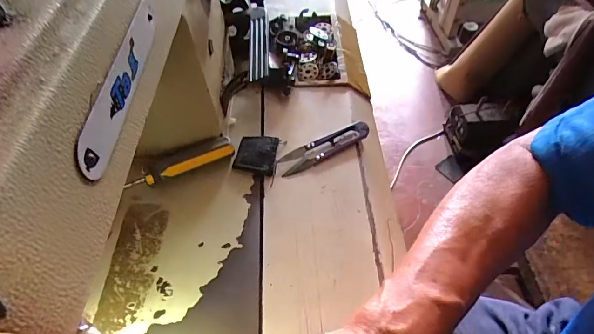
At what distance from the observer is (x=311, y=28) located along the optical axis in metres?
0.461

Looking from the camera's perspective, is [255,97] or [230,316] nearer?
[230,316]

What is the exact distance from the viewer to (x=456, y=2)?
1672 millimetres

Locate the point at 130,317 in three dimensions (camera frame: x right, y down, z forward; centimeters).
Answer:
(-12.2, 11.1, 27.5)

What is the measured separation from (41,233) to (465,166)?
132.1 centimetres

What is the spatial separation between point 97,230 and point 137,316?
6.61 inches

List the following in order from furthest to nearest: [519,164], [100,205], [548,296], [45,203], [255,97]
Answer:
[548,296] → [255,97] → [519,164] → [100,205] → [45,203]

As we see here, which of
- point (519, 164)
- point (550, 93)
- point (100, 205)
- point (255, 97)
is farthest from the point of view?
point (550, 93)

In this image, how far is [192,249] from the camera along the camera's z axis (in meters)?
0.309

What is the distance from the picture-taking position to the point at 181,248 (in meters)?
0.309

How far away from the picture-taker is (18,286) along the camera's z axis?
99mm

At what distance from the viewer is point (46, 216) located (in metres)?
0.111

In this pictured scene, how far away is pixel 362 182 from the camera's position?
35.1cm

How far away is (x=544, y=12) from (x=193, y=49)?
45.55 inches

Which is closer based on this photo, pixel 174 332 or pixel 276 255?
pixel 174 332

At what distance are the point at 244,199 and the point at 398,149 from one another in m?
1.121

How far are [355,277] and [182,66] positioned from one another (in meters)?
0.218

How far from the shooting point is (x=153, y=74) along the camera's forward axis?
0.196m

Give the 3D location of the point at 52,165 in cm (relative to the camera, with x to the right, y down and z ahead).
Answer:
(-7.5, 0.0, 11.5)

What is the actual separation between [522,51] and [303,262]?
3.862 feet

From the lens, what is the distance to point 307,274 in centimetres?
29.3

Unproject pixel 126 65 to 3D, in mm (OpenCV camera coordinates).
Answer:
(-75, -45, 165)

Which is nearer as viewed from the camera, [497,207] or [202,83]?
[497,207]
